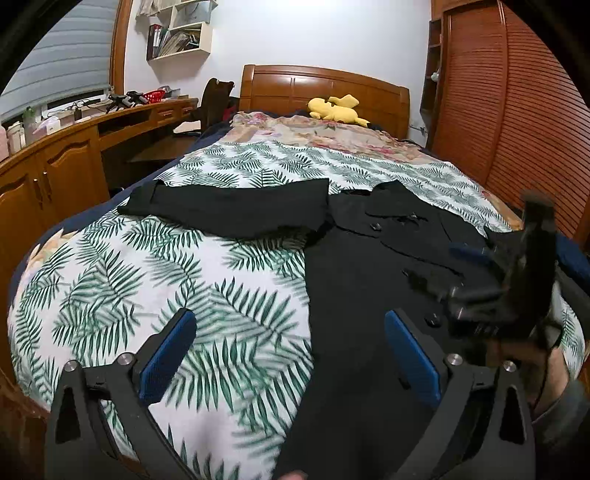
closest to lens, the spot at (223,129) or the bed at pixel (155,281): The bed at pixel (155,281).
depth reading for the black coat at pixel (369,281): 26.5 centimeters.
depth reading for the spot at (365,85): 137.2 centimeters.
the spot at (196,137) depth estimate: 120.4 centimeters.
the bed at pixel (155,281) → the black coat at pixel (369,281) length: 26.2 centimeters.
